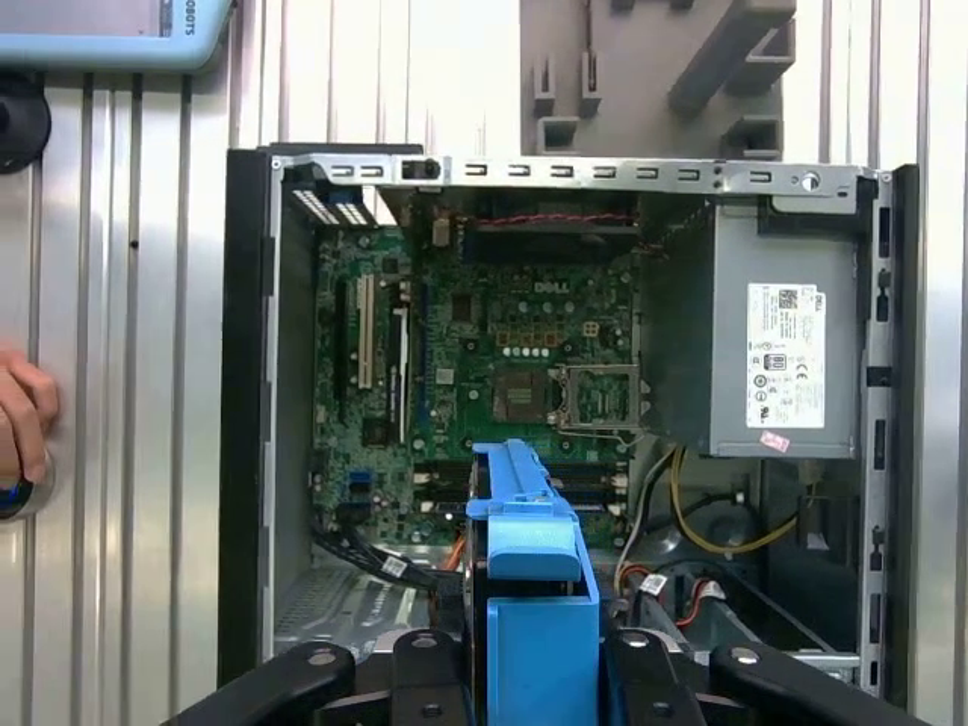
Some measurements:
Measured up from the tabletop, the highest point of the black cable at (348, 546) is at 9.2 cm.
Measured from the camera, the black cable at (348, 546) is 41.6 cm away.
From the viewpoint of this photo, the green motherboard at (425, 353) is 46.2 cm away.
